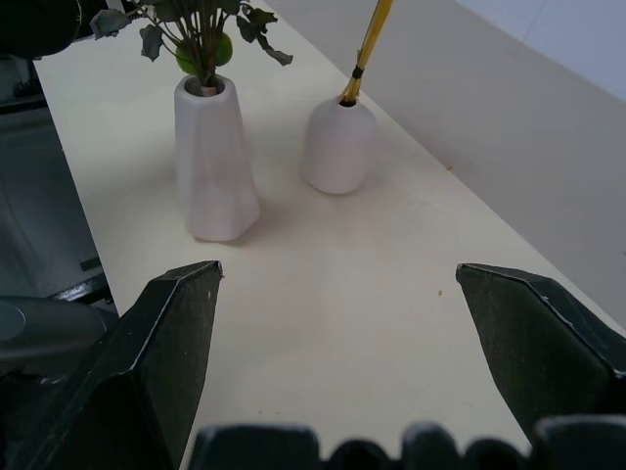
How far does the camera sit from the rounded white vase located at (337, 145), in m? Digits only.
0.343
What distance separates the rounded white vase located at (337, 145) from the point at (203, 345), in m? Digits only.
0.282
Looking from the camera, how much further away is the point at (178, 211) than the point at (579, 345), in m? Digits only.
0.309
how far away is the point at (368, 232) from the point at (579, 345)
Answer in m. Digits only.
0.315
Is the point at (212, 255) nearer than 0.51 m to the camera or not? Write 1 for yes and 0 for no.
1
